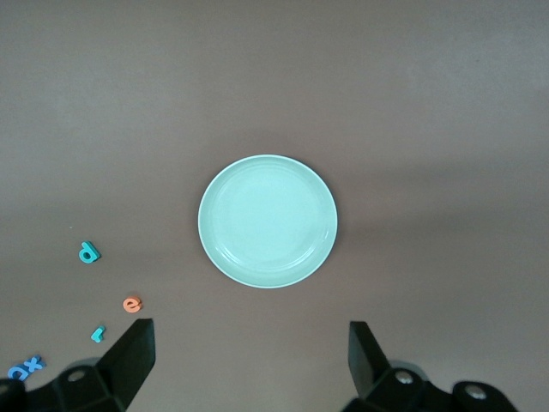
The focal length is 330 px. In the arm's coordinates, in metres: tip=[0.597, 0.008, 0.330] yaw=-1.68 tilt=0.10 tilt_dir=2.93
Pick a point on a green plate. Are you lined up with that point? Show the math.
Green plate: at (268, 214)
Spot straight below the gripper: (269, 199)
Error right in the image ≈ -0.003 m
Error up in the image ≈ -0.021 m
Image right, in the arm's axes = (cos(yaw), sin(yaw)) = (cos(-1.68), sin(-1.68)) = (-0.109, -0.994)
Image up, in the arm's axes = (-sin(yaw), cos(yaw)) = (0.994, -0.109)
Move = error right × image right + error up × image up = -0.003 × (-0.109, -0.994) + (-0.021) × (0.994, -0.109) = (-0.021, 0.005) m
Goal = tip + move = (0.597, 0.008) + (-0.021, 0.005) = (0.576, 0.013) m
Distance to move = √((-0.021)² + 0.005²) = 0.022 m
Lined up (within 0.02 m)? 0.022 ≥ 0.02, so no
